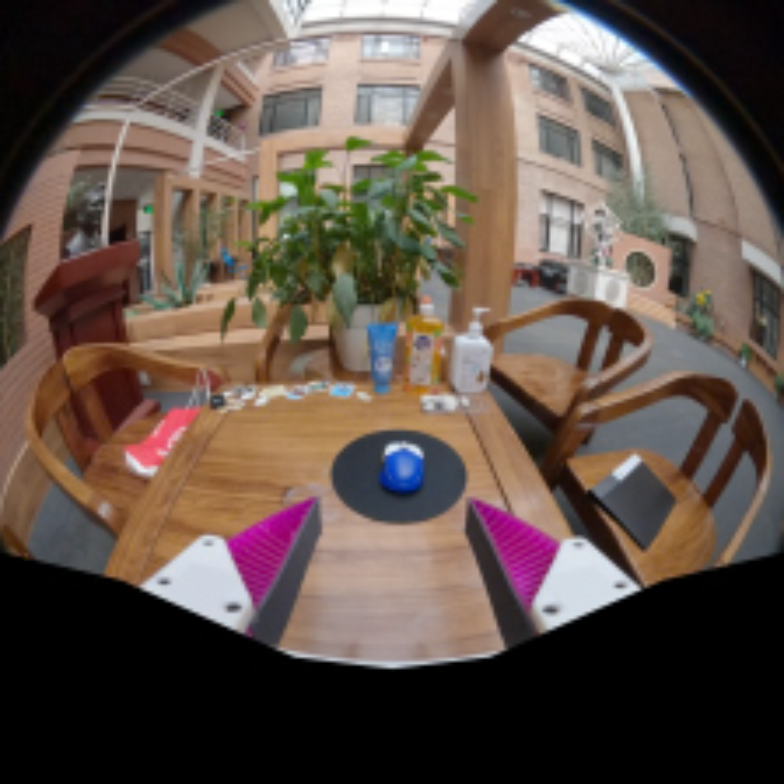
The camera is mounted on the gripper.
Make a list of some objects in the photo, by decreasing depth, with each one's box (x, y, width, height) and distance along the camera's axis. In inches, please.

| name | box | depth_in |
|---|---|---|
| wooden chair | [486, 298, 165, 132] | 42.9 |
| orange liquid bottle | [402, 294, 42, 102] | 26.2 |
| white pump bottle | [452, 308, 42, 88] | 26.0 |
| blue squeeze tube | [368, 322, 31, 74] | 25.4 |
| red paper bag | [126, 371, 84, 109] | 23.0 |
| round black mouse pad | [332, 430, 134, 92] | 17.6 |
| blue computer mouse | [378, 441, 46, 53] | 17.2 |

